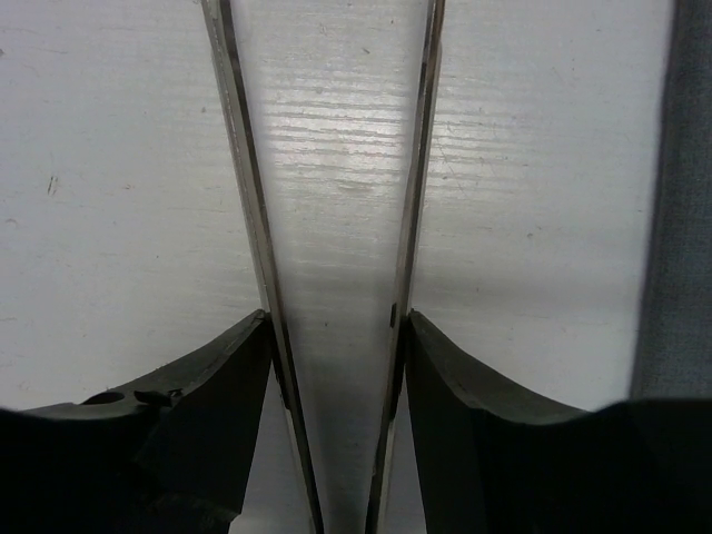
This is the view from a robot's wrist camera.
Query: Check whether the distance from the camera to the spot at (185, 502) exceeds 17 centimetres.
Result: no
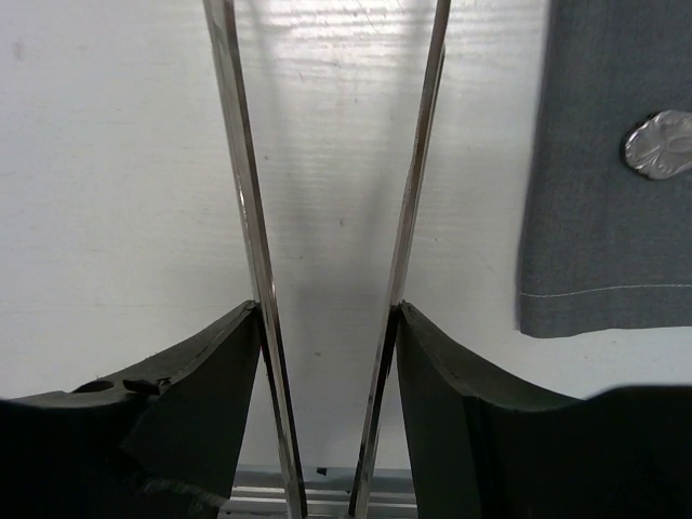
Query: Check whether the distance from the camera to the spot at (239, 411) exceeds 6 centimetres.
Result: yes
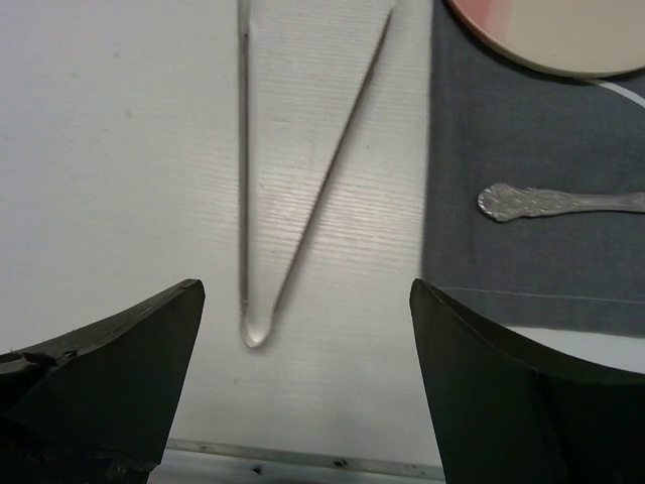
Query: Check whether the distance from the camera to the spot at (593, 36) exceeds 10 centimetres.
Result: yes
